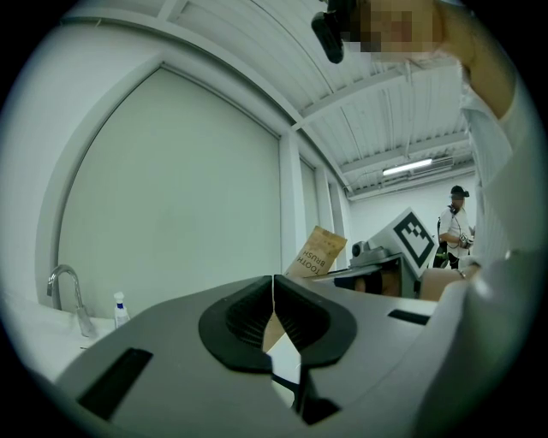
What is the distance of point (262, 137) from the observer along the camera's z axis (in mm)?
1276

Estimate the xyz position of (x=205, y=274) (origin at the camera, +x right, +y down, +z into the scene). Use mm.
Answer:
(-383, 320, 635)

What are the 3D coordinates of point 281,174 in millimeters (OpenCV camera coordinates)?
(78, -462, 1347)

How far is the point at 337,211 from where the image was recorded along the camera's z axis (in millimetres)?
2493

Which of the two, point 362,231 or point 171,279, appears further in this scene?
point 362,231

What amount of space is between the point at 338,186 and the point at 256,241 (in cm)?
254.7

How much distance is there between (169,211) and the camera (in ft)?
1.843

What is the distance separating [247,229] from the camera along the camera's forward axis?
3.021 ft

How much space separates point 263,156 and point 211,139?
536 millimetres

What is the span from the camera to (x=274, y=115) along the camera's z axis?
1210mm

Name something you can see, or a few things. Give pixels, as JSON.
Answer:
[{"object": "printed packet", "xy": [318, 253]}, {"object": "person", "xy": [458, 219]}]

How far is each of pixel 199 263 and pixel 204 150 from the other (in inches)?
28.25

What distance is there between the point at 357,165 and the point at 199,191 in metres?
2.864

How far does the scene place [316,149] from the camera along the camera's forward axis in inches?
78.09

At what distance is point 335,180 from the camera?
261.2 centimetres

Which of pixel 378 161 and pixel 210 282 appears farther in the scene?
pixel 378 161

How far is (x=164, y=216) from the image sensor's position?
538 millimetres

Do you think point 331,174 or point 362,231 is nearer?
point 331,174
